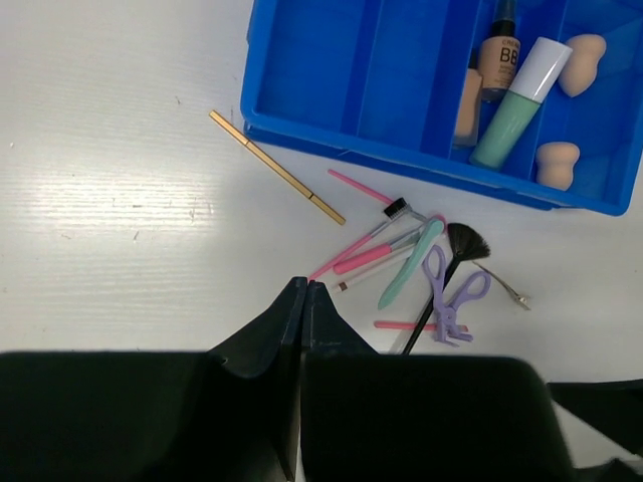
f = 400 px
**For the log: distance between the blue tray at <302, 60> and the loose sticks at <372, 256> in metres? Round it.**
0.19 m

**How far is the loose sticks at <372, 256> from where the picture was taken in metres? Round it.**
0.38 m

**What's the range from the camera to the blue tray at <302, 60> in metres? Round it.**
0.35 m

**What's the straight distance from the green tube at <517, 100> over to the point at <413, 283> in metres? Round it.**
0.19 m

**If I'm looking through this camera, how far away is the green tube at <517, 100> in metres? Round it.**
0.35 m

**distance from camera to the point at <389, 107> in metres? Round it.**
0.37 m

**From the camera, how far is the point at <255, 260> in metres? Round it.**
0.36 m

